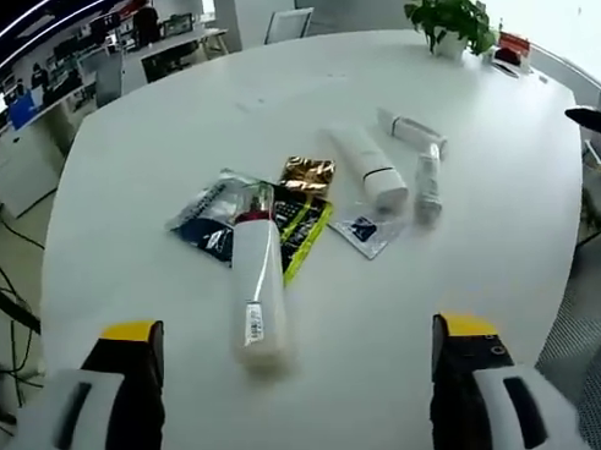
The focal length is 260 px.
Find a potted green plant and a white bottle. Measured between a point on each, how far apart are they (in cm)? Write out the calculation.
Potted green plant: at (452, 22), depth ~ 63.3 cm
White bottle: at (258, 334), depth ~ 15.8 cm
Offset in the image plane ~ 93.9 cm
Depth offset = 63.3 - 15.8 = 47.5 cm
Total distance = sqrt(offset in the image plane**2 + depth offset**2) = sqrt(93.9**2 + 47.5**2) = 105.2 cm
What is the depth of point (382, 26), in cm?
229.8
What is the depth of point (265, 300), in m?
0.18
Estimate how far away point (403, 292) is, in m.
0.21
